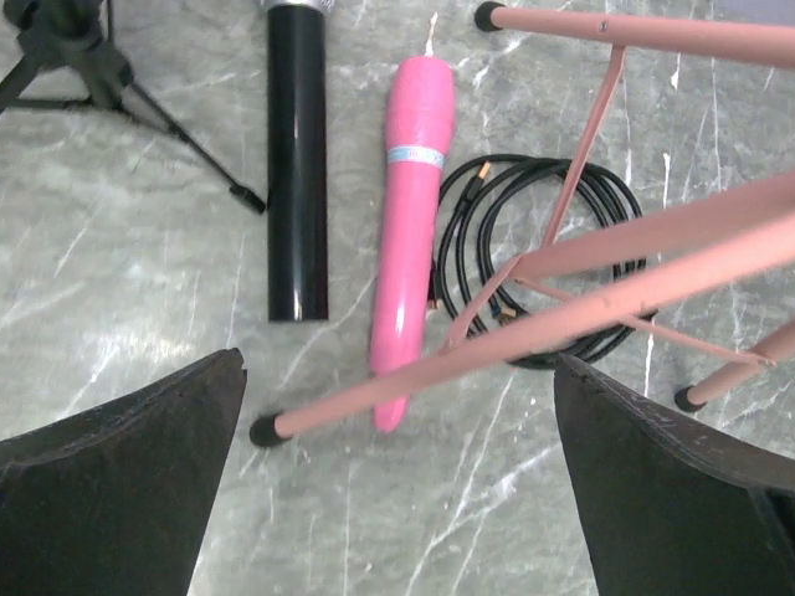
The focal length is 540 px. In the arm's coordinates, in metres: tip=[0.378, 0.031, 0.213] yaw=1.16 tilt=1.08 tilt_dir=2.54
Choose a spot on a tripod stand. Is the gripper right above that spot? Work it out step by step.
Tripod stand: pixel (62, 40)
Going straight down, the gripper lands at: (299, 374)
Offset right in the picture ~ -0.118 m
Offset up in the picture ~ 0.134 m
Picture right, in the arm's axes = (cos(yaw), sin(yaw)) = (cos(1.16), sin(1.16)) = (0.399, 0.917)
Picture up, in the arm's axes = (-sin(yaw), cos(yaw)) = (-0.917, 0.399)
Move = offset right * picture right + offset up * picture up = -0.118 * (0.399, 0.917) + 0.134 * (-0.917, 0.399) = (-0.170, -0.055) m
Target = tip + move = (0.378, 0.031) + (-0.170, -0.055) = (0.208, -0.024) m
Length of the move = sqrt((-0.170)**2 + (-0.055)**2) = 0.179 m
Lined up (within 0.02 m)? 0.179 >= 0.02, so no
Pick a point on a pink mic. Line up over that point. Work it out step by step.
Pink mic: pixel (421, 108)
Going straight down, the gripper lands at: (299, 374)
Offset right in the picture ~ 0.060 m
Offset up in the picture ~ 0.163 m
Picture right, in the arm's axes = (cos(yaw), sin(yaw)) = (cos(1.16), sin(1.16)) = (0.399, 0.917)
Picture up, in the arm's axes = (-sin(yaw), cos(yaw)) = (-0.917, 0.399)
Move = offset right * picture right + offset up * picture up = 0.060 * (0.399, 0.917) + 0.163 * (-0.917, 0.399) = (-0.126, 0.120) m
Target = tip + move = (0.378, 0.031) + (-0.126, 0.120) = (0.252, 0.151) m
Length of the move = sqrt((-0.126)**2 + 0.120**2) = 0.174 m
Lined up already (within 0.02 m)? 0.174 >= 0.02, so no
